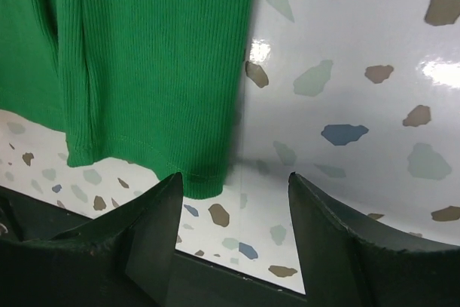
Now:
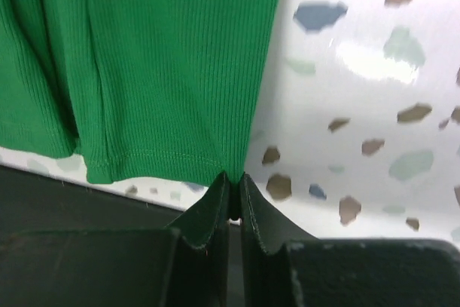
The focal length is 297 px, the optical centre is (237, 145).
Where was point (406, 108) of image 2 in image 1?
[440, 208]
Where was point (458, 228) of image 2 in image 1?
out of view
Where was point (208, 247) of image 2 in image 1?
on the gripper
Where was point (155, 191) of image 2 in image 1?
[218, 256]
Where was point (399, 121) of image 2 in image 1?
[434, 219]
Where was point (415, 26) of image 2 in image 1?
[436, 143]
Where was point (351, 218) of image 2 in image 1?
hidden
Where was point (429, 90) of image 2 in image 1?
out of view
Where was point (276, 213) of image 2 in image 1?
on the gripper
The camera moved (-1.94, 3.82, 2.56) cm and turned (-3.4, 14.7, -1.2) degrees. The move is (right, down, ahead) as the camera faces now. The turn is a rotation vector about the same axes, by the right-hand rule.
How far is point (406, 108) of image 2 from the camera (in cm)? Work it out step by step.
Same point in image 1: (440, 208)
Lens distortion: small
Corrected for the turn = (440, 208) rotated by (3.4, -14.7, 1.2) degrees = (341, 186)
Parallax in y = 186 - 108 = 78 px
Pixels from centre = 186 - 145 = 41 px
Depth = (focal length × move down - pixels from centre × move ahead) / parallax = (297 × 3.82 - 41 × 2.56) / 78 = (1134.54 - 104.96) / 78 = 1029.58 / 78 = 13.2 cm
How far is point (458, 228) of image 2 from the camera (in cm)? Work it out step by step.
Same point in image 1: out of view, so can't triangulate
Depth ≈ 15.9 cm
